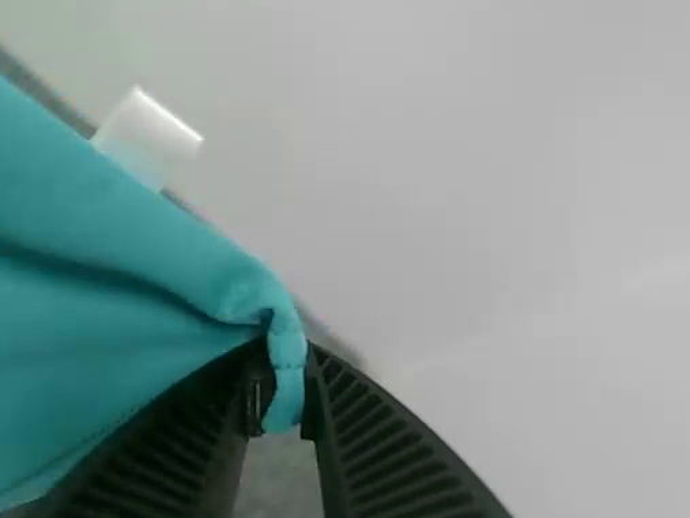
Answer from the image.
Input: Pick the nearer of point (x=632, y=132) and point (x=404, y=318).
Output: point (x=632, y=132)
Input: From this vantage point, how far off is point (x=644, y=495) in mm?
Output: 542
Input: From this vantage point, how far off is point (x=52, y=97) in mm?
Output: 532
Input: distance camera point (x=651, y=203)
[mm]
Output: 570
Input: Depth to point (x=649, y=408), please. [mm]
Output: 570
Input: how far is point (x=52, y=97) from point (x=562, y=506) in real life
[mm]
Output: 591
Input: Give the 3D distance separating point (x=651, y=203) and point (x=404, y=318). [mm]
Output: 289
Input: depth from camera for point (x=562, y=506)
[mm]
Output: 577
